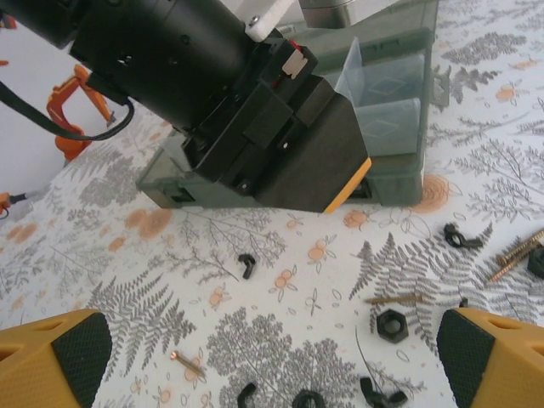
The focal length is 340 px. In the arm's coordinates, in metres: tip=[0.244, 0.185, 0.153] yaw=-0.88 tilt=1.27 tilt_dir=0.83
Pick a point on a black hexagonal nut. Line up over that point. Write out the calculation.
Black hexagonal nut: pixel (393, 323)
Spot straight below the gripper: below the picture
Gap right in the picture: about 0.022 m
Gap up in the picture: about 0.053 m
Picture right, in the arm's axes = (cos(yaw), sin(yaw)) = (cos(-0.88), sin(-0.88)) = (0.637, -0.771)
Picture up, in the arm's axes = (-sin(yaw), cos(yaw)) = (0.771, 0.637)
Move = gap right * picture right + gap up * picture up = 0.022 * (0.637, -0.771) + 0.053 * (0.771, 0.637) = (0.055, 0.017) m
New position = tip + move = (0.244, 0.185) + (0.055, 0.017) = (0.299, 0.202) m
Distance to move = sqrt(0.055^2 + 0.017^2) = 0.058 m
Lined up to begin with (within 0.02 m)? 0.058 >= 0.02, so no
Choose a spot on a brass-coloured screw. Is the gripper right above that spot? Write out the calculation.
Brass-coloured screw: pixel (511, 265)
Spot straight below the gripper: below the picture
Gap right in the picture: about 0.100 m
Gap up in the picture: about 0.076 m
Picture right, in the arm's axes = (cos(yaw), sin(yaw)) = (cos(-0.88), sin(-0.88)) = (0.637, -0.771)
Picture up, in the arm's axes = (-sin(yaw), cos(yaw)) = (0.771, 0.637)
Move = gap right * picture right + gap up * picture up = 0.100 * (0.637, -0.771) + 0.076 * (0.771, 0.637) = (0.122, -0.029) m
New position = tip + move = (0.244, 0.185) + (0.122, -0.029) = (0.366, 0.156) m
Distance to move = sqrt(0.122^2 + (-0.029)^2) = 0.125 m
Lined up (within 0.02 m)? 0.125 >= 0.02, so no
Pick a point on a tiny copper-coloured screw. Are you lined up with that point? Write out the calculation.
Tiny copper-coloured screw: pixel (189, 364)
Spot straight below the gripper: below the picture
Gap right in the picture: about -0.133 m
Gap up in the picture: about 0.051 m
Picture right, in the arm's axes = (cos(yaw), sin(yaw)) = (cos(-0.88), sin(-0.88)) = (0.637, -0.771)
Picture up, in the arm's axes = (-sin(yaw), cos(yaw)) = (0.771, 0.637)
Move = gap right * picture right + gap up * picture up = -0.133 * (0.637, -0.771) + 0.051 * (0.771, 0.637) = (-0.045, 0.135) m
New position = tip + move = (0.244, 0.185) + (-0.045, 0.135) = (0.199, 0.320) m
Distance to move = sqrt((-0.045)^2 + 0.135^2) = 0.142 m
Lined up (within 0.02 m)? 0.142 >= 0.02, so no
